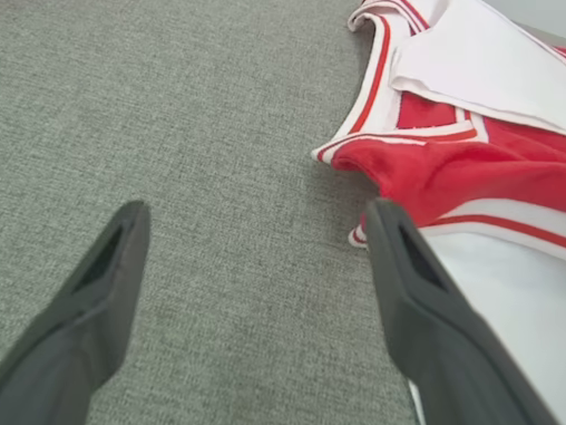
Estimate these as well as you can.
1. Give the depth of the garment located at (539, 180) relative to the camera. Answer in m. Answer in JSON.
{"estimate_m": 0.180}
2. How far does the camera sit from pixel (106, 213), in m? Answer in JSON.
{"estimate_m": 0.174}
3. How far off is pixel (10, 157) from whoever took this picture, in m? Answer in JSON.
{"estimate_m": 0.178}
